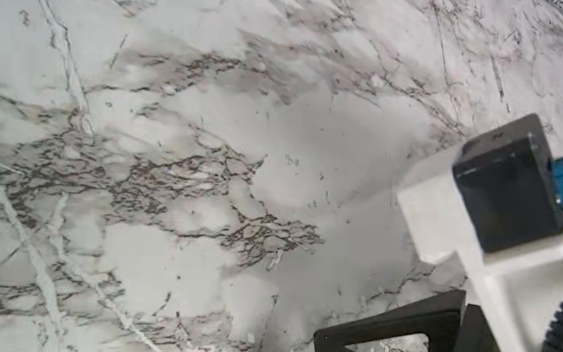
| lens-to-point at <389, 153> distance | 35.1 cm |
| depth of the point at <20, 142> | 20.6 cm |
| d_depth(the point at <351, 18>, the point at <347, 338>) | 14.4 cm |
